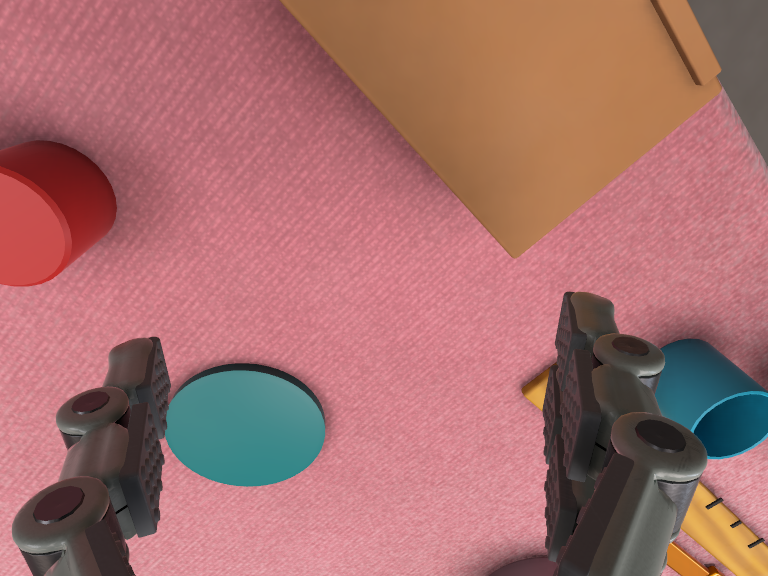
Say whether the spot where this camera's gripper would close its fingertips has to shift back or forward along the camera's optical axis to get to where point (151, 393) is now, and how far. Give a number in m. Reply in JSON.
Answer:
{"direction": "back", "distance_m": 0.026}

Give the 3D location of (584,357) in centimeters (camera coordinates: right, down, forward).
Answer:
(4.5, 1.6, 10.5)

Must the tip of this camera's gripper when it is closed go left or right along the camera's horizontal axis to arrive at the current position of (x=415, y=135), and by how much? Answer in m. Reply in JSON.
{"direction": "right", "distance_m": 0.019}

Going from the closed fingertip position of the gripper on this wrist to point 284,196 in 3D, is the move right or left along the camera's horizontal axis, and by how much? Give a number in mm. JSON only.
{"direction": "left", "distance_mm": 50}

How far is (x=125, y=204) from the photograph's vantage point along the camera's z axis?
0.856ft

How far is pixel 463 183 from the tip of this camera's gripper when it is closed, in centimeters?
8.4

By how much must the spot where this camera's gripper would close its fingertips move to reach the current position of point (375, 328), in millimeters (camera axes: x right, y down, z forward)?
(1, 6, 170)

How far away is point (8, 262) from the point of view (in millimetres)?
217

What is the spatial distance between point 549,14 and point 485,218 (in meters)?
0.074

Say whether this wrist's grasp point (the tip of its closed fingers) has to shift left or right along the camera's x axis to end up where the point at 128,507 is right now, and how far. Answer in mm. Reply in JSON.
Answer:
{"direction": "left", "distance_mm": 45}

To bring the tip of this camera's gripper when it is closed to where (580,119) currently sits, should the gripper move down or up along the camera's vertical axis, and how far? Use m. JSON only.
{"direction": "up", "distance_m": 0.086}

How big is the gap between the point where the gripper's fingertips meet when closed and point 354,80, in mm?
97

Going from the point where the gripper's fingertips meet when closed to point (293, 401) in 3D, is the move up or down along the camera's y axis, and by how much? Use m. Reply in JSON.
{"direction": "down", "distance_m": 0.058}

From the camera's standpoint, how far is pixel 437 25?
0.517 ft

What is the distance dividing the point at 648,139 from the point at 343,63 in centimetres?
12.2

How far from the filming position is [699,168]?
280 mm

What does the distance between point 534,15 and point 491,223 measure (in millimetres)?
75

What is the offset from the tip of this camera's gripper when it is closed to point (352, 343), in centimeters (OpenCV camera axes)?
(-1.5, 1.6, 17.4)

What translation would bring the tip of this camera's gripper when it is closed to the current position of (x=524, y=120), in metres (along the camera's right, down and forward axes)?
(0.060, -0.085, 0.031)

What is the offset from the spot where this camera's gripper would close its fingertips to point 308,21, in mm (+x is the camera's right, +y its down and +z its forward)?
(-18, -110, 10)
